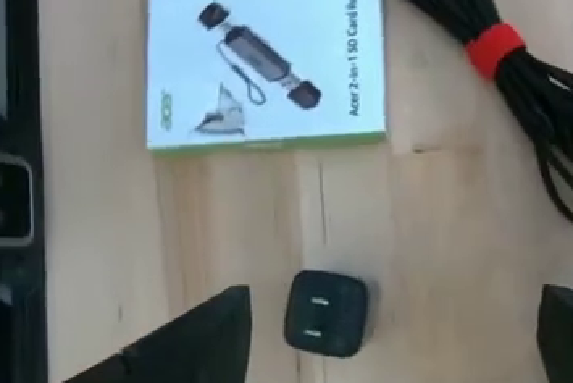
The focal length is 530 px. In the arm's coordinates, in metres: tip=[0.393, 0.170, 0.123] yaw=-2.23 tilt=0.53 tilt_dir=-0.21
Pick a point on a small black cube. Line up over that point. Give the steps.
Small black cube: at (328, 304)
Going straight down, the gripper lands at: (452, 299)
Error right in the image ≈ -0.044 m
Error up in the image ≈ -0.001 m
Image right, in the arm's axes = (cos(yaw), sin(yaw)) = (cos(-2.23), sin(-2.23)) = (-0.612, -0.790)
Image up, in the arm's axes = (-sin(yaw), cos(yaw)) = (0.790, -0.612)
Move = error right × image right + error up × image up = -0.044 × (-0.612, -0.790) + (-0.001) × (0.790, -0.612) = (0.026, 0.035) m
Target = tip + move = (0.393, 0.170) + (0.026, 0.035) = (0.419, 0.205) m
Distance to move = √(0.026² + 0.035²) = 0.044 m
Lined up already (within 0.02 m)? 0.044 ≥ 0.02, so no
